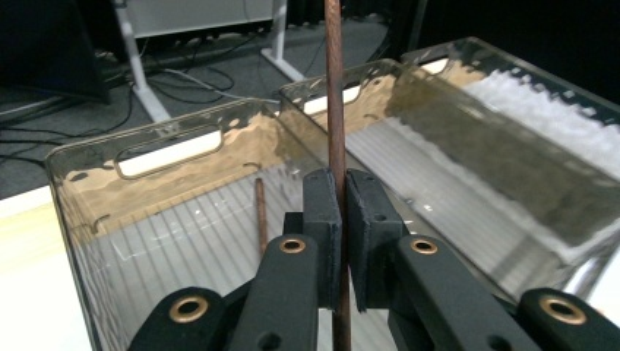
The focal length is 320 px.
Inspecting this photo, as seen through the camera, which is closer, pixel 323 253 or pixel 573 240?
pixel 323 253

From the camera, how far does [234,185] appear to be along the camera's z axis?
29.8 centimetres

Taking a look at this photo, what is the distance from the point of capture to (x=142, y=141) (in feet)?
0.770

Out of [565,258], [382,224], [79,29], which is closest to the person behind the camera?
[382,224]

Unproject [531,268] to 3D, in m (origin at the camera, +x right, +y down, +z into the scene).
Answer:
(0.196, 0.082, 0.278)

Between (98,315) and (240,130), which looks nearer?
(98,315)

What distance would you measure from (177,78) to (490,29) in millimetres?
1366

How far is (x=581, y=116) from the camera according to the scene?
38.0 centimetres

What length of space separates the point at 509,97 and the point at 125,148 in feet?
1.530

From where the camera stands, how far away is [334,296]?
0.078 meters

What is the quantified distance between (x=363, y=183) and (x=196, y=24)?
1.637m

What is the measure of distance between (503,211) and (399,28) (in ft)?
4.163

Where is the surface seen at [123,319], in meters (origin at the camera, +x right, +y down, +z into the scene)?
(-0.122, 0.094, 0.205)

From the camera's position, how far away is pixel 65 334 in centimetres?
19.8

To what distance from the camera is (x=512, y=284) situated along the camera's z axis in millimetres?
265

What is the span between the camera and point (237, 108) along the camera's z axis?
26.5 cm

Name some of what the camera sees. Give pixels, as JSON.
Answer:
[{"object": "brown chopstick", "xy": [335, 110]}]

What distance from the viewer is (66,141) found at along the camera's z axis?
1.216 meters
